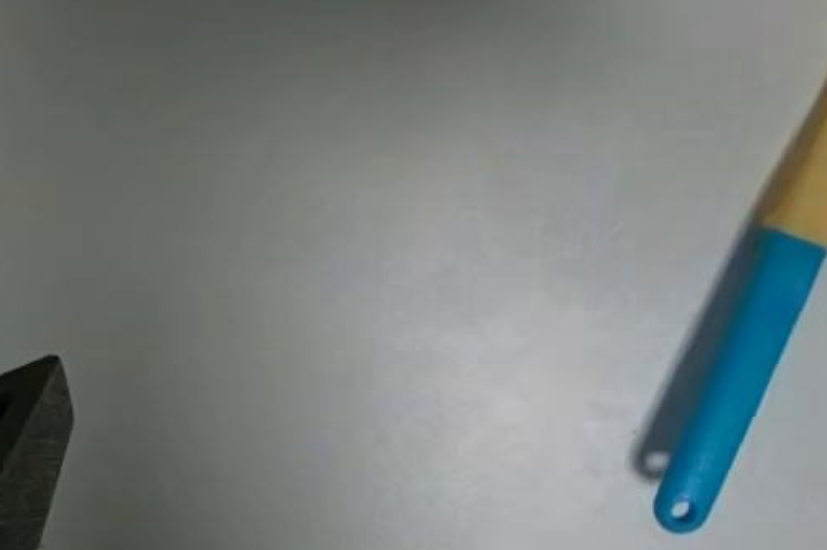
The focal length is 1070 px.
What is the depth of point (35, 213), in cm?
26.2
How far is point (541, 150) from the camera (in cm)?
25.2
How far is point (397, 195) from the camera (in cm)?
25.7
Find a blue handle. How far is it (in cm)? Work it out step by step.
Pixel: (786, 259)
Edge pixels: (681, 533), (793, 235)
Span in the image = sqrt((793 - 681)**2 + (533 - 235)**2) = 318 px
Real span ~ 7.6 cm
Depth = focal length * real span / span in the image = 1070 * 7.6 / 318 = 25.6 cm
